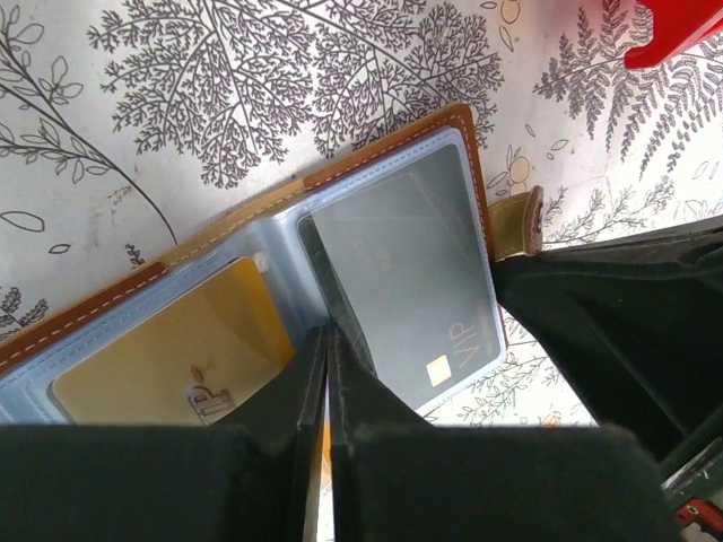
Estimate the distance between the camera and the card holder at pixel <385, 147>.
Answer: Around 14.2 centimetres.
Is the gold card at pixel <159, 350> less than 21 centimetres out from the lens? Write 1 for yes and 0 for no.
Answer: 1
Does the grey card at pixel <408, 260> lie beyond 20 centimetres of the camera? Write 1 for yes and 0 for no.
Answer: 0
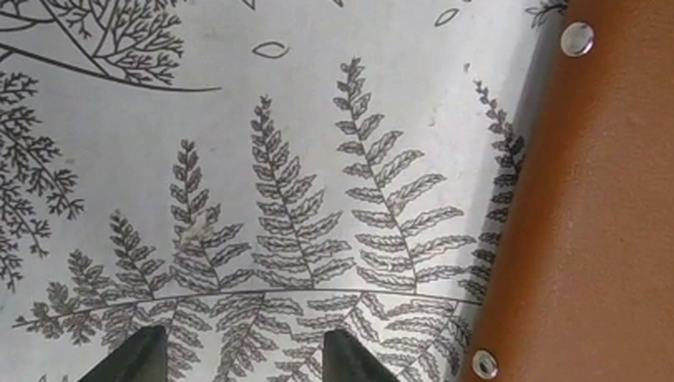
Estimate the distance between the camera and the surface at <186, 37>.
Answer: Around 13.8 centimetres.
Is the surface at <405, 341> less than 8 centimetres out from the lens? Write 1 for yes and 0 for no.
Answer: 0
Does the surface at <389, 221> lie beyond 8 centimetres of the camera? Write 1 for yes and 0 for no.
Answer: 1
